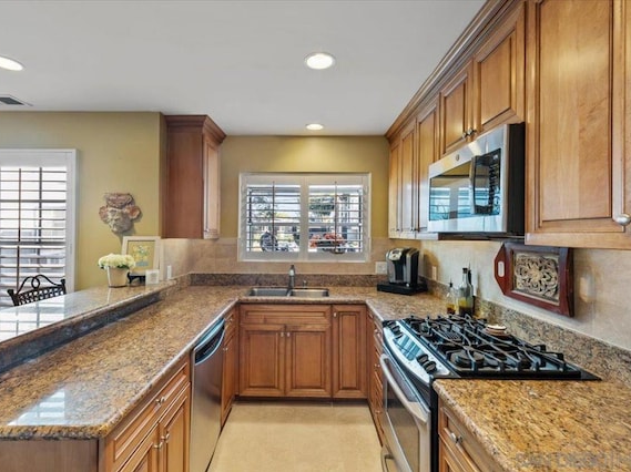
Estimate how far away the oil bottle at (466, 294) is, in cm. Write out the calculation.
Endpoints: (466, 267), (466, 314)
True size ≈ 31.8 cm
Apparent size = 314 - 267 = 47 px
Focal length ≈ 350 px
Depth = focal length × true size / apparent size = 350 × 31.8 / 47 = 236.8 cm
